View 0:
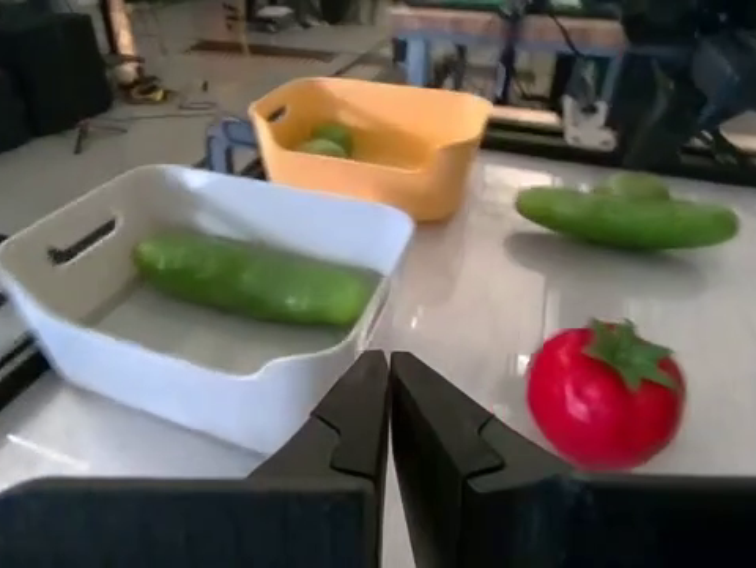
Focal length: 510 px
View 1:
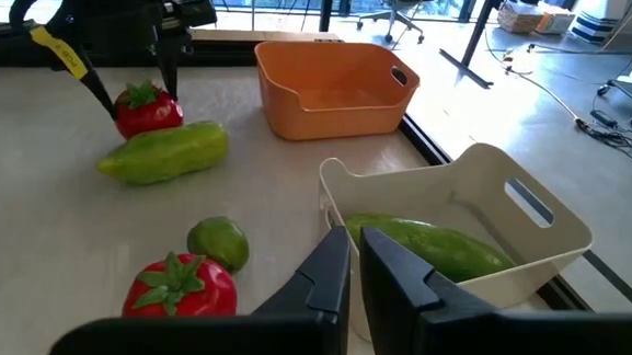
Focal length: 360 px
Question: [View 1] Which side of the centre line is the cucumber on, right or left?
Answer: left

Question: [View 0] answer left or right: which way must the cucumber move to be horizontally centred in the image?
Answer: left

